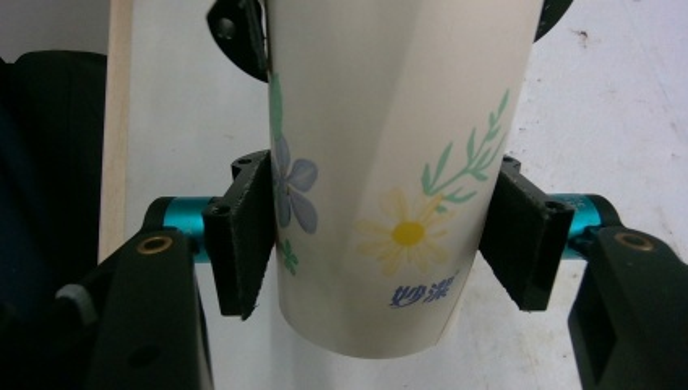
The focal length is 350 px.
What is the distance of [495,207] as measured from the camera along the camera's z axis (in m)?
0.080

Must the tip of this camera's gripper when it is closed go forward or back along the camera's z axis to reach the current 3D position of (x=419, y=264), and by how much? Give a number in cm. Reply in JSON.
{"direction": "back", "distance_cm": 4.5}

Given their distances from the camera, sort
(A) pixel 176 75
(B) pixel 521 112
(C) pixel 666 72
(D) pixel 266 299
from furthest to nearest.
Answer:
(C) pixel 666 72, (B) pixel 521 112, (A) pixel 176 75, (D) pixel 266 299

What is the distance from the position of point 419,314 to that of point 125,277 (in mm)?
55

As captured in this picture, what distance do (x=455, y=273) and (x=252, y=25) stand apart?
6.4 cm

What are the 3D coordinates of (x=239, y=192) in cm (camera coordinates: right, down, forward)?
(-2.0, 0.0, 6.9)

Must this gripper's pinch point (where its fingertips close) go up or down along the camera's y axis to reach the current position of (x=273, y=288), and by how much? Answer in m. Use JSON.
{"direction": "down", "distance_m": 0.033}

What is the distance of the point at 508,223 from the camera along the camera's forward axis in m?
0.074

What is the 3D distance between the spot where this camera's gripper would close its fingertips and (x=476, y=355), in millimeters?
87

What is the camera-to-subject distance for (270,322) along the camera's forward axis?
0.471ft

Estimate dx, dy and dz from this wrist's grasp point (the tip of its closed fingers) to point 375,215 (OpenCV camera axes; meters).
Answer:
(-0.003, -0.003, -0.050)

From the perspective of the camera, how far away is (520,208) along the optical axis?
0.232 feet

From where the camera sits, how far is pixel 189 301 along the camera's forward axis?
0.050 meters

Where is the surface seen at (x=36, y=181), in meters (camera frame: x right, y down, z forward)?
(-0.193, -0.008, 0.220)

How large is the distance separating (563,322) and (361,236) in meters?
0.145

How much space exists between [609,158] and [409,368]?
156 mm

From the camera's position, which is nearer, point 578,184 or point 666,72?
point 578,184

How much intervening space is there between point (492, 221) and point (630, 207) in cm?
15.4

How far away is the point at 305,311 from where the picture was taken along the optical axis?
7.8cm

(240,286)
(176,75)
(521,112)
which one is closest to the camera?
(240,286)

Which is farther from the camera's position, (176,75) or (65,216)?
(65,216)

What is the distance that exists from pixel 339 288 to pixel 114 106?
0.501 feet

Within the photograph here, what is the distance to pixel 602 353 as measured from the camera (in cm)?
5.9

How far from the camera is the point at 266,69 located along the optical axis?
0.242 feet

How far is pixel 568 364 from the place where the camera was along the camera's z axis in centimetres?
15.4

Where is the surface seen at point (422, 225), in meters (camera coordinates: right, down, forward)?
(0.014, 0.006, 0.064)

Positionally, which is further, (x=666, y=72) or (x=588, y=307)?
(x=666, y=72)
